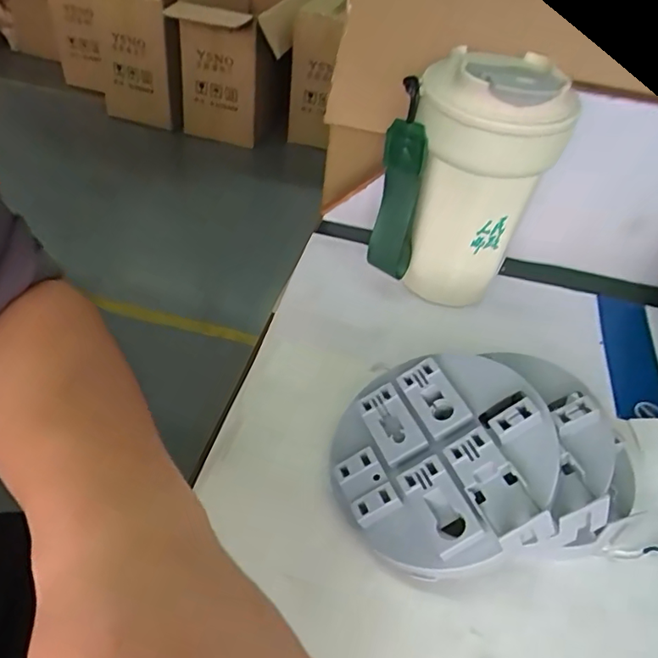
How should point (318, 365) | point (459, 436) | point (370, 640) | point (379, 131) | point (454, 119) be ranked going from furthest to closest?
1. point (379, 131)
2. point (318, 365)
3. point (454, 119)
4. point (459, 436)
5. point (370, 640)

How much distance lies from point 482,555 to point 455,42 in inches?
10.68

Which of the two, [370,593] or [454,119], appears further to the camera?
[454,119]

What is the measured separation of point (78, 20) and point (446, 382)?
240.0 cm

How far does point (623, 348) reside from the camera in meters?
0.453

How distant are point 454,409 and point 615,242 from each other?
24.5 centimetres

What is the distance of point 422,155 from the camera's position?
0.332m

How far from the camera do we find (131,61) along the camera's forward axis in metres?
2.090

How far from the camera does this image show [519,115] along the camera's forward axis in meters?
0.300

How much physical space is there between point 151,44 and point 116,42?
0.184m

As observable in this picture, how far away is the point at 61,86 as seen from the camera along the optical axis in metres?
2.339

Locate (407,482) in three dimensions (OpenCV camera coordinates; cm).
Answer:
(3.5, 6.8, 25.8)

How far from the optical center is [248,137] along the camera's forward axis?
213.0 cm

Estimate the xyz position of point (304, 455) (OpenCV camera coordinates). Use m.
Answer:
(-0.013, 0.067, 0.307)

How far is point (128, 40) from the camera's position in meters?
2.030

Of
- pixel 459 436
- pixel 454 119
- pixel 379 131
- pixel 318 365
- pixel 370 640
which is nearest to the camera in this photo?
pixel 370 640

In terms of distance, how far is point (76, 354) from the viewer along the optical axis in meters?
0.278

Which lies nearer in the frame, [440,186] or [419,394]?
[419,394]

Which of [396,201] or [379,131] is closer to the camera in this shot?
[396,201]

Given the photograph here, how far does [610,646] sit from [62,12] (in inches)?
102.14

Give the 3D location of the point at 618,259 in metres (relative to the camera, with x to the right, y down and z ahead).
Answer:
(0.222, -0.054, 0.444)

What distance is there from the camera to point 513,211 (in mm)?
352
